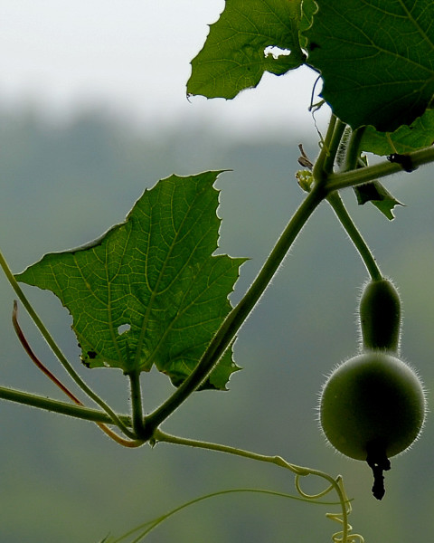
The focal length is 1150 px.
distance from camera to the hairy gourd fruit at (373, 409)? (Unit: millimetres) Roughly is fine.
Answer: 328
How much is the width of the hairy gourd fruit at (373, 409)? (Unit: millimetres) Roughly is fine.
Answer: 30
Find the true width of the leaf underside at (149, 284). (Unit: millimetres) Roughly is fine.
Answer: 70
